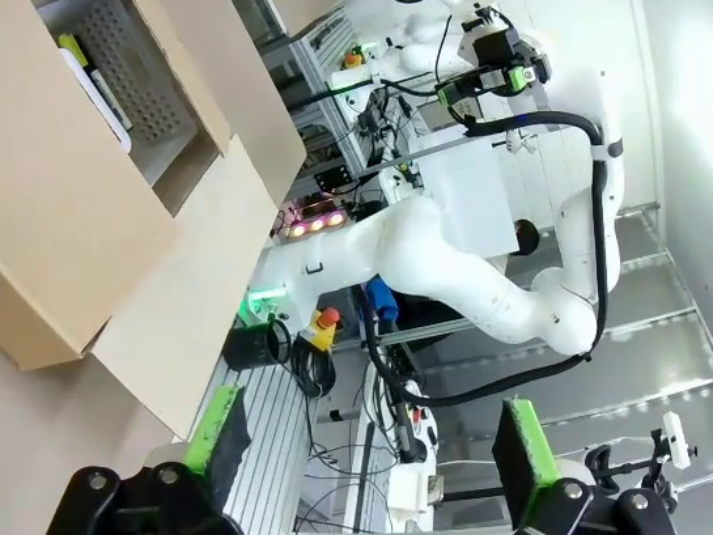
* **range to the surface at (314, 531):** 0.603 metres
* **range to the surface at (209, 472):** 0.098 metres
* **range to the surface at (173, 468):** 0.091 metres
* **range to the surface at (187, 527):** 0.075 metres
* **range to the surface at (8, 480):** 0.258 metres
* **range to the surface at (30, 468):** 0.281 metres
